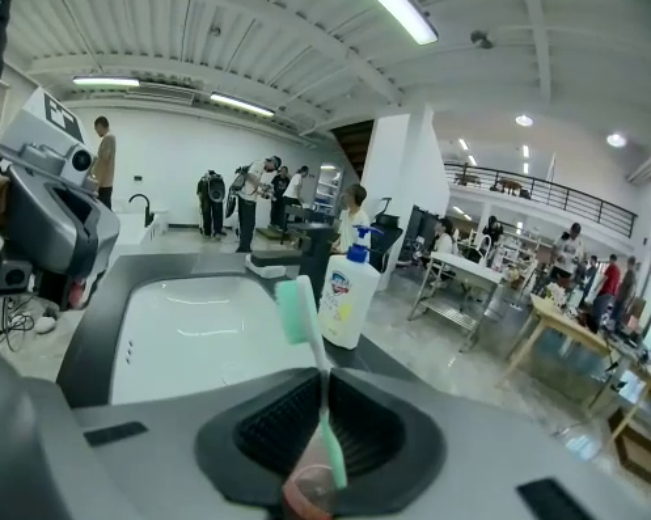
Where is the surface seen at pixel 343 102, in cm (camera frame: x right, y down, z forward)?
(30.9, -265.0, 285.4)

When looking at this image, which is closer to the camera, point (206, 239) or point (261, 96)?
point (261, 96)

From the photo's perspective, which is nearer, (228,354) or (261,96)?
(228,354)

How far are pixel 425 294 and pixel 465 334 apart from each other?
0.668 m

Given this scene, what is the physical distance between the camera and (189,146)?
10.714ft

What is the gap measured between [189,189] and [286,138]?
2409 mm

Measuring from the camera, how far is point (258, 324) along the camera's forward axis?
33.6cm

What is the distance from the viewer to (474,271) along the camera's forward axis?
149.0cm

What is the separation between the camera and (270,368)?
0.245 metres

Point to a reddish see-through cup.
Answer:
(311,497)

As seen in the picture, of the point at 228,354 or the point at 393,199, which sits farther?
the point at 393,199

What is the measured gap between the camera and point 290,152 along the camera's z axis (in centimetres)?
443.6

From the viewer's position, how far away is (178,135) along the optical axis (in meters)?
3.065

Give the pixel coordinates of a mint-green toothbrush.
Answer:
(297,311)

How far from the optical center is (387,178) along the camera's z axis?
2946mm

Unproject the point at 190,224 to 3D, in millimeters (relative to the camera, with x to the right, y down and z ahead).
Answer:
(-2963, -813, 3838)

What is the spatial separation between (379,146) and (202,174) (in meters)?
3.511

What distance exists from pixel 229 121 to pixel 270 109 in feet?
3.452

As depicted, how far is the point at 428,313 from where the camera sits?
6.968 feet
